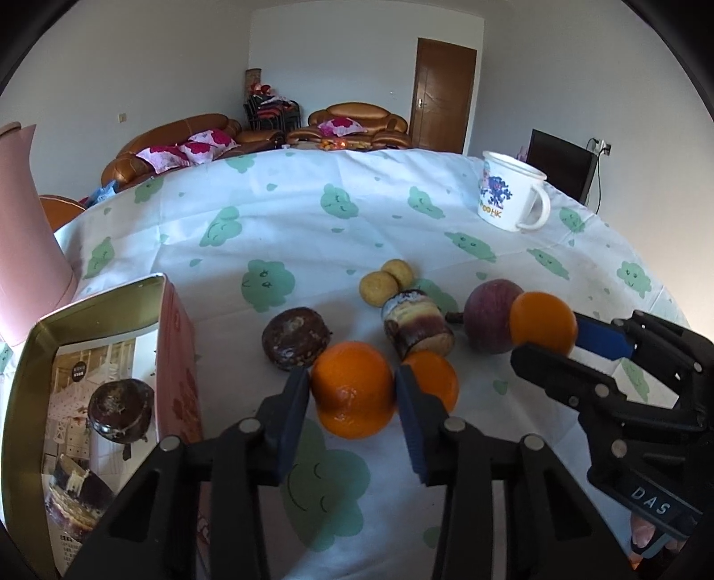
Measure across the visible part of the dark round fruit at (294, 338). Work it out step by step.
True size ~ 3.8 cm
Edge pixels: (273, 362), (317, 312)
Size in the image = sqrt((317 - 273)**2 + (362 - 312)**2) = 67 px
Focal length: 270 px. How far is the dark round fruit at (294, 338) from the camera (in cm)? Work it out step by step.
Depth = focal length * true size / size in the image = 270 * 3.8 / 67 = 15.3 cm
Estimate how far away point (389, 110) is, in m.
3.256
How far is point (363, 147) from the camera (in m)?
2.268
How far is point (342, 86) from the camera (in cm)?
306.8
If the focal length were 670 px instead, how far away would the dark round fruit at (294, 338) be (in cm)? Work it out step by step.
Depth = focal length * true size / size in the image = 670 * 3.8 / 67 = 38.0 cm
